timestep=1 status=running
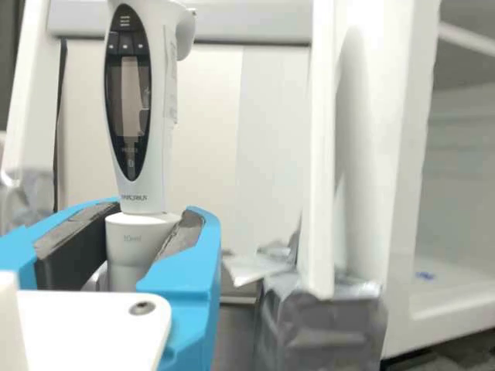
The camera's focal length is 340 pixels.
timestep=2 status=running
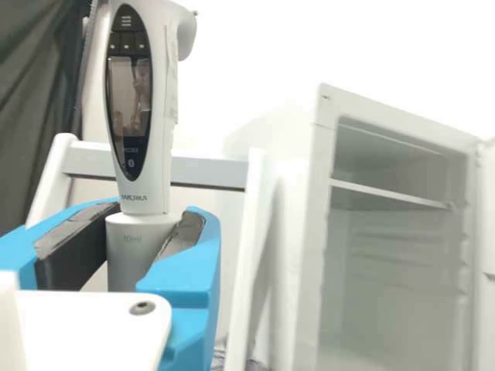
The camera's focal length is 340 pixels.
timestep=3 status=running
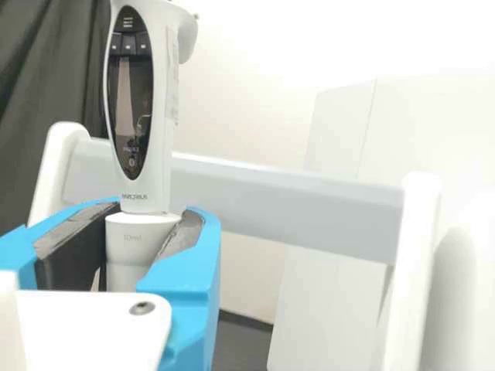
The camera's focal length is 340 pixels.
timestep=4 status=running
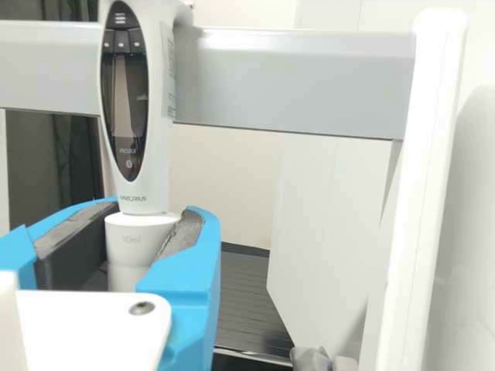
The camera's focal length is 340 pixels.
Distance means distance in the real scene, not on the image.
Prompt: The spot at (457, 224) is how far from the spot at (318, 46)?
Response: The distance is about 13.1 centimeters.

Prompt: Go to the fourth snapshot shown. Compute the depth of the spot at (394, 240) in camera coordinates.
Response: The spot at (394, 240) sits about 16.4 centimeters away.

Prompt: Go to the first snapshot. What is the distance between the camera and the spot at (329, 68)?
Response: Looks like 30.0 centimeters.

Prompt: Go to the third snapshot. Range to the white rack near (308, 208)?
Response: 22.8 centimeters.

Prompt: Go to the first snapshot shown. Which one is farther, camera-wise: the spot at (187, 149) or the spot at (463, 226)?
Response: The spot at (187, 149) is further away.

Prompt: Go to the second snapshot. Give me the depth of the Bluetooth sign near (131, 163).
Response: The Bluetooth sign near (131, 163) sits about 11.6 centimeters away.

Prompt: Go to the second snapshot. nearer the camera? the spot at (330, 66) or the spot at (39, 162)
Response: The nearer one is the spot at (330, 66).

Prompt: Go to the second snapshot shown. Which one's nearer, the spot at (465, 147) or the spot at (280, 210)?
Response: The nearer one is the spot at (280, 210).

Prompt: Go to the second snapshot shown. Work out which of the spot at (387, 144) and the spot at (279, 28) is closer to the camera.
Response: Should be the spot at (387, 144).

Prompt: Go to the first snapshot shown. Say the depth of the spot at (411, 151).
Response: The spot at (411, 151) sits about 29.7 centimeters away.

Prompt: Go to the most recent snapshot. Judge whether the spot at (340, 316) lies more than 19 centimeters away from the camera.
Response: yes

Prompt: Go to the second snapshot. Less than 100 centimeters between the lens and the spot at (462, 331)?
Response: yes

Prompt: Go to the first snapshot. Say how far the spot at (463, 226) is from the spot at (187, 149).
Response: My estimate is 75.1 centimeters.

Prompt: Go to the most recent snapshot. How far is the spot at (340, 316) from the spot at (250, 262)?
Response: Roughly 34.3 centimeters.

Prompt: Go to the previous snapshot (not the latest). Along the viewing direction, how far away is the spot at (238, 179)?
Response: I'd say 23.6 centimeters.

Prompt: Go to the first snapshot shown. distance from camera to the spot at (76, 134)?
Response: Around 106.1 centimeters.

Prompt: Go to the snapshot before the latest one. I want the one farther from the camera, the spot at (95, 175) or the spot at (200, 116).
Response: The spot at (200, 116), it's more distant.

